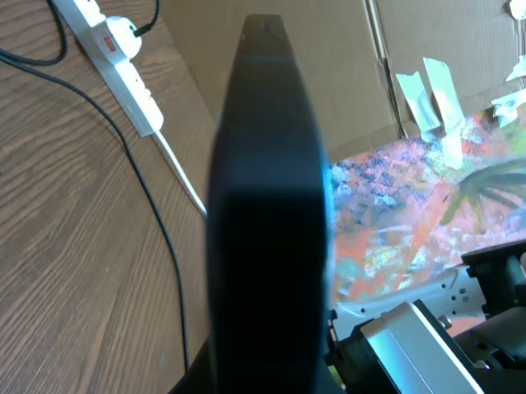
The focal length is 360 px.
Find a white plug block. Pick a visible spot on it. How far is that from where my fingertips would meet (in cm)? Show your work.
Where the fingertips would meet: at (262, 323), depth ≈ 9.5 cm
White plug block: at (110, 44), depth ≈ 42.4 cm
Ahead = object depth − fingertip depth = 42.4 − 9.5 = 32.9 cm
Right of the fingertips ≈ -18.6 cm
Down from the fingertips ≈ -21.8 cm
Total distance = √(ahead² + right² + down²) = √(32.9² + (-18.6)² + (-21.8)²) = 43.6 cm
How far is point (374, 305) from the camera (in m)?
0.453
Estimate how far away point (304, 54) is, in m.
0.834
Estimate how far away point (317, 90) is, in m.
0.877
